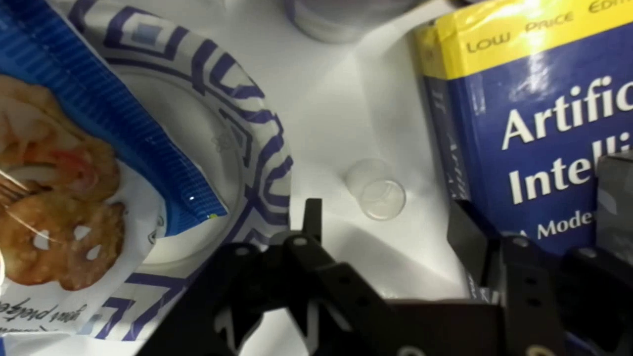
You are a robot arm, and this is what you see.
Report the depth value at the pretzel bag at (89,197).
That's 0.135 metres.
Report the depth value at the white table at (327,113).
That's 0.183 metres.
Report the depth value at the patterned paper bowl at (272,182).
That's 0.154 metres.
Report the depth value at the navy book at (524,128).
That's 0.149 metres.
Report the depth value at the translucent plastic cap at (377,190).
That's 0.197 metres.
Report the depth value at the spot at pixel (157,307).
That's 0.182 metres.
